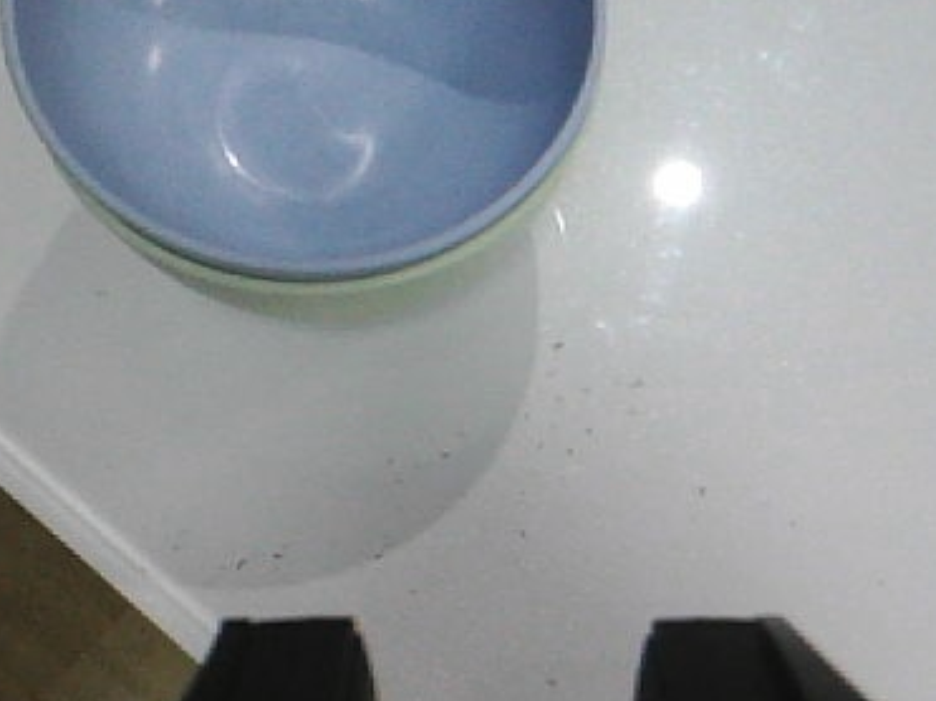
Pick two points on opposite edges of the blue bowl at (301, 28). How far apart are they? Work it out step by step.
Actual span ≈ 13.2 cm
Edges: (6, 42), (599, 42)
Apparent span = 599 - 6 = 593 px
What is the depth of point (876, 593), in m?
0.307
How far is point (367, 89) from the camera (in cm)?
34.3
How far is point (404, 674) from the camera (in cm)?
29.8
